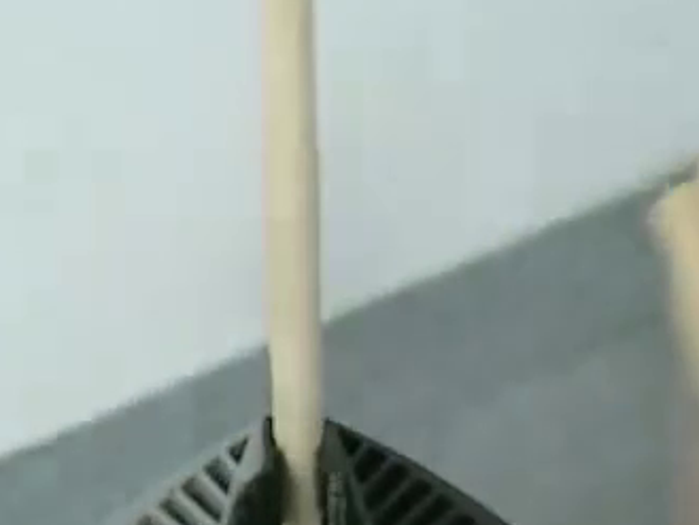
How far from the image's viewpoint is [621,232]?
54.8cm

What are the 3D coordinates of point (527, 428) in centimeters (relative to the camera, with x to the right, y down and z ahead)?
(8.5, 7.9, 45.6)

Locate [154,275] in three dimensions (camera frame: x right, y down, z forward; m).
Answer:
(-0.104, 0.007, 0.510)

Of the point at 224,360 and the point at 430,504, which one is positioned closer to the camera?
the point at 430,504

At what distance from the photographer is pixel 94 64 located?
44.0cm

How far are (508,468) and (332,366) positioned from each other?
0.119 meters

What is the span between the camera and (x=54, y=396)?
528 mm

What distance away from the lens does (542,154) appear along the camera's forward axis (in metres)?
0.544

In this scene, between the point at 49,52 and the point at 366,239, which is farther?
the point at 366,239

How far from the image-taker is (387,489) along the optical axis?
0.114 m

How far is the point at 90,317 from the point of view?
51.1 centimetres

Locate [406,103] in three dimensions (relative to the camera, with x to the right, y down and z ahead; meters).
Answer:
(0.030, -0.083, 0.499)

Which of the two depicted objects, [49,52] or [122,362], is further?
[122,362]

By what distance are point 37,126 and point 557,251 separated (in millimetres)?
287

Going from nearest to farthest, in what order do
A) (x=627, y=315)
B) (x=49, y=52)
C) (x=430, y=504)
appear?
(x=430, y=504) < (x=49, y=52) < (x=627, y=315)

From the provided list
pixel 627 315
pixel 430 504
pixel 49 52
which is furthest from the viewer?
pixel 627 315

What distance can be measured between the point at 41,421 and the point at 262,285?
0.143 m

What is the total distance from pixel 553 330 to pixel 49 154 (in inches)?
10.49

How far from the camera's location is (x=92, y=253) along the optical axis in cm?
49.2

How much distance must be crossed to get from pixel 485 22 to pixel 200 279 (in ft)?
0.659

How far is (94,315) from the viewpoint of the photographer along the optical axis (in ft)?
1.674

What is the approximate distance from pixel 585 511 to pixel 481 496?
0.047 meters

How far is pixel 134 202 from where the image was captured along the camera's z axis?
48.4 centimetres
